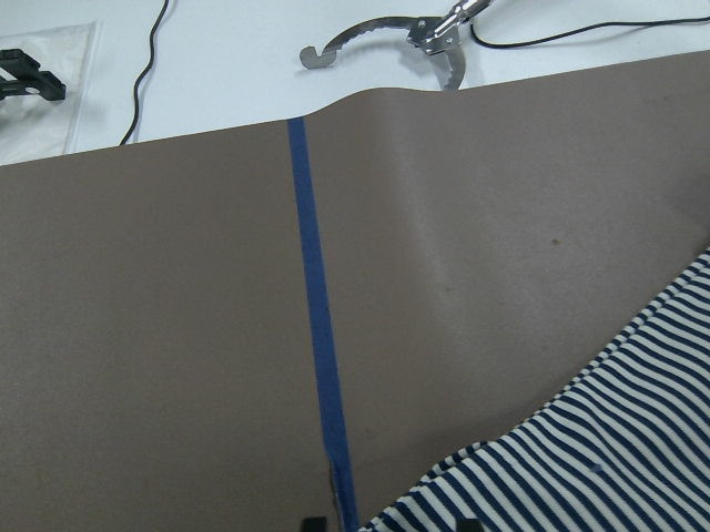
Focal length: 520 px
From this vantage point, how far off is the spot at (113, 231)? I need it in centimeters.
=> The spot at (113, 231) sits about 28.5 cm away.
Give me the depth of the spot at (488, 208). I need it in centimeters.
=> About 27.2 cm.
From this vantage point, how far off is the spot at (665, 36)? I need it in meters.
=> That's 0.485 m.
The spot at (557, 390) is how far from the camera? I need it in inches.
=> It's about 8.7 in away.
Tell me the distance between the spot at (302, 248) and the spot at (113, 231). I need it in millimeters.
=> Just about 108 mm.
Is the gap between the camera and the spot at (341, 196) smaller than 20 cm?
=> Nope
